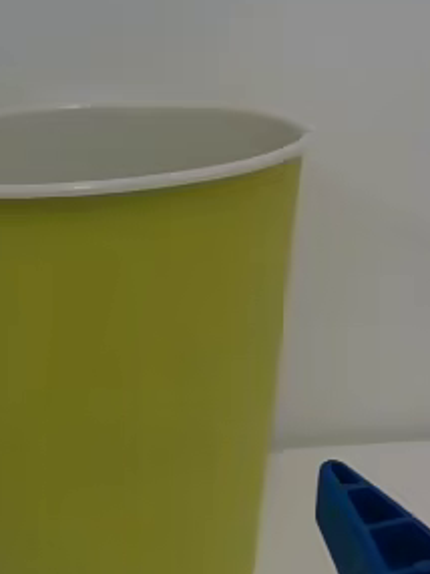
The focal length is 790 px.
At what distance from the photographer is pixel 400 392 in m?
0.531

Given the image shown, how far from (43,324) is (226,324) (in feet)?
0.234

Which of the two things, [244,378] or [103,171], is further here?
[103,171]

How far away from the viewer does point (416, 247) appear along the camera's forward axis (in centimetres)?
48.9

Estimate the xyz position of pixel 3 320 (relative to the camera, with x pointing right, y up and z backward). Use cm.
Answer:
(-7.5, -1.2, -27.4)

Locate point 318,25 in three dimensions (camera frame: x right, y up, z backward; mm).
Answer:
(55, 140, -425)

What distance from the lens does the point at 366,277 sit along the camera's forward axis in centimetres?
49.3

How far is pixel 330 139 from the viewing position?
0.452m

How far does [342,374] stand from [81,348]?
272 mm

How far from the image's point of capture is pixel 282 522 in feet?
1.498

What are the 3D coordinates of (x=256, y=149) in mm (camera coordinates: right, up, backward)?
(19, 65, -376)

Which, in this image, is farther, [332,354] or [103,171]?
[332,354]

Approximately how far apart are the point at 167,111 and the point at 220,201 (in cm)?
15.1

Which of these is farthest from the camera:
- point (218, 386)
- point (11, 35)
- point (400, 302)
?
point (400, 302)

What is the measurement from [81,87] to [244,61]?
0.089 metres

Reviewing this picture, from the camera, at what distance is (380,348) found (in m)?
0.515

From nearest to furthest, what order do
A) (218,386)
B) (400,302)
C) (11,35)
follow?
(218,386)
(11,35)
(400,302)

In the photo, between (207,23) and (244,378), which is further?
(207,23)

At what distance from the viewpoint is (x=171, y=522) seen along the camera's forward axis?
1.089ft

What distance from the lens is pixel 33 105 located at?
0.415 metres

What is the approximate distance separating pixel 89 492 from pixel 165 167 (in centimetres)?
17.5

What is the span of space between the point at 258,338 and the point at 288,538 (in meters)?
0.165

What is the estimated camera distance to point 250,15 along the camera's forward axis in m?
0.416
